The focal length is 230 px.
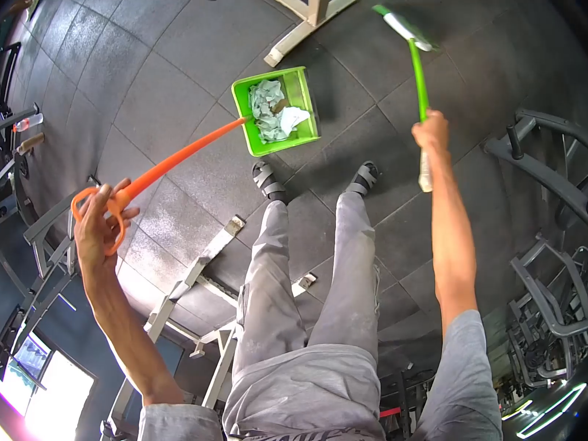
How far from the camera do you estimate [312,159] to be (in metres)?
1.011

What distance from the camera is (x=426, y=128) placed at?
37.7 centimetres

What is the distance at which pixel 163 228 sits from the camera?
128.2 cm

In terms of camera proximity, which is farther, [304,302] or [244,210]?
[304,302]

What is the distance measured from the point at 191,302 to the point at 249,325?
1389mm

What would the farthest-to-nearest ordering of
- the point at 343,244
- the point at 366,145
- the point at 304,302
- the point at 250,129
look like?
the point at 304,302 → the point at 366,145 → the point at 250,129 → the point at 343,244

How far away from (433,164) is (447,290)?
23.3 centimetres

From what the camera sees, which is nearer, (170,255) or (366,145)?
(366,145)

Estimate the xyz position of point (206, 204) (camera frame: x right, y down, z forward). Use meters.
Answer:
(-0.474, -0.086, 1.173)

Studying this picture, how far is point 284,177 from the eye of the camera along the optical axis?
1052 millimetres

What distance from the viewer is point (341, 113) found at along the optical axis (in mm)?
876

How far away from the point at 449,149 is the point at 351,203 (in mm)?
547

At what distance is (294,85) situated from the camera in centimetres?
78.1

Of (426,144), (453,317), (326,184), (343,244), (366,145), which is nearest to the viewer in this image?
(453,317)

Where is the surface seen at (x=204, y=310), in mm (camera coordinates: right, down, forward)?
(-741, 755, 1684)

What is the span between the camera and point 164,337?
6.833 feet

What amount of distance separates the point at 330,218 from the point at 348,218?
0.342m

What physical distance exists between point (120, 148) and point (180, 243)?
722 millimetres

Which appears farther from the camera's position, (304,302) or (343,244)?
(304,302)

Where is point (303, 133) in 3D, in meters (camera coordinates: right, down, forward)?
(0.040, -0.356, 0.890)

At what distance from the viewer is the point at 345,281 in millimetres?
561

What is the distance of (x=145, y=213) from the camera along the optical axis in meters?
1.226

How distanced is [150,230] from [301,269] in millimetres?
1039
